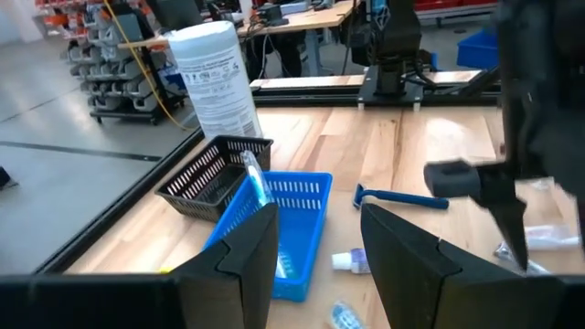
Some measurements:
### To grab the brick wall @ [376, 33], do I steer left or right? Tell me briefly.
There isn't a brick wall in this view.

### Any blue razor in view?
yes

